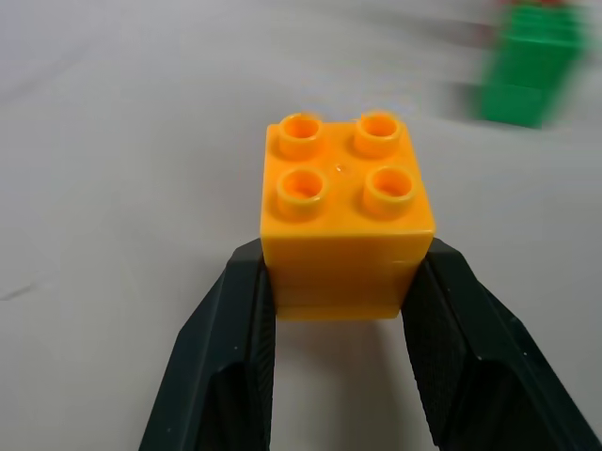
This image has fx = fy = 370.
the surface at [328, 263] range from camera (millimeters) ... 77
the surface at [518, 90] depth value (millimeters) ... 159
dist the surface at [407, 282] to the surface at [328, 263] (millimeters) ... 19
